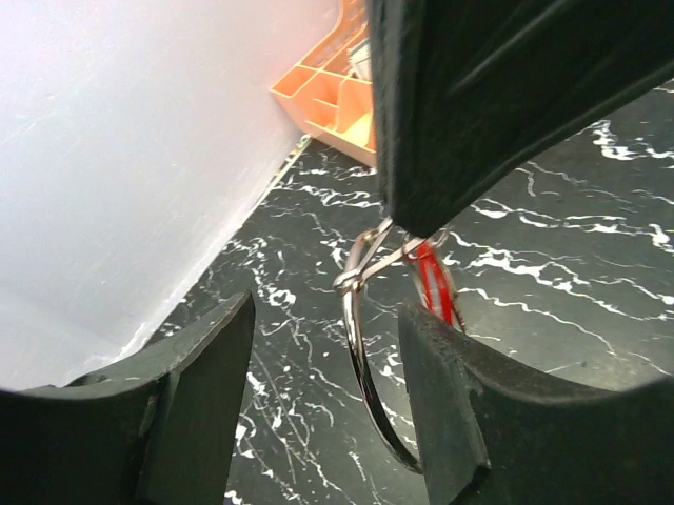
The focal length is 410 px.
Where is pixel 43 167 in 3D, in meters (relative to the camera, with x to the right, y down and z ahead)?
(-0.354, -0.109, 0.507)

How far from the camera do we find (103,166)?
1.797 feet

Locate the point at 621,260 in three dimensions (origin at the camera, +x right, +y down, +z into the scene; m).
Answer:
(0.240, 0.004, 0.334)

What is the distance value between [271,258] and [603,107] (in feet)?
1.680

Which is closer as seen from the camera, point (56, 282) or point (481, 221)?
point (481, 221)

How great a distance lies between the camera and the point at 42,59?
0.480 metres

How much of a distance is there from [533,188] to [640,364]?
0.639 feet

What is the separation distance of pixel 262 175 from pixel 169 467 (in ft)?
2.154

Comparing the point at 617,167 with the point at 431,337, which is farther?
the point at 617,167

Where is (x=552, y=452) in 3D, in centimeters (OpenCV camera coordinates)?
(2.9, 2.6, 5.4)

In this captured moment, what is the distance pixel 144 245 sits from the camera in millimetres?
604

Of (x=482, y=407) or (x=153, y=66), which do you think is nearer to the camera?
(x=482, y=407)

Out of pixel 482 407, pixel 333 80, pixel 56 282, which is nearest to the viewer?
pixel 482 407

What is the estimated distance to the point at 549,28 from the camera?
0.222ft

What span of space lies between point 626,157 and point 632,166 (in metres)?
0.013

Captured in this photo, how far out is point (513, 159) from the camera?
8.6cm

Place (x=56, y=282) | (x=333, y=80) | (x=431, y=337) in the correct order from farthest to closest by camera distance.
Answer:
(x=333, y=80)
(x=56, y=282)
(x=431, y=337)

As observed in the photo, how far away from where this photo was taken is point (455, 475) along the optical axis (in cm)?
8.5

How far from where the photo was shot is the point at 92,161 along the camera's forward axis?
53.7cm

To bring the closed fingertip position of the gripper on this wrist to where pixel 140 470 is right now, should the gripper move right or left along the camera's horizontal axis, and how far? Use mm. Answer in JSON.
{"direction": "left", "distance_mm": 28}

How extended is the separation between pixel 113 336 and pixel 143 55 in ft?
1.305

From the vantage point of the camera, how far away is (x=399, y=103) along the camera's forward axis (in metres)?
0.075

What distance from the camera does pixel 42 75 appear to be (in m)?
0.483

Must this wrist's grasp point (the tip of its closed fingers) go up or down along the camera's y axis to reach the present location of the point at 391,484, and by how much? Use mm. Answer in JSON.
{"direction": "down", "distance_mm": 163}

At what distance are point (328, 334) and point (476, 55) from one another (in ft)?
1.289

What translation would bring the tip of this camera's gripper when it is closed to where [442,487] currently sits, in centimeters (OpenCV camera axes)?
(2.8, 3.4, -5.6)

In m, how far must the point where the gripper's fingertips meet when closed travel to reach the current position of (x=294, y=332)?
0.329
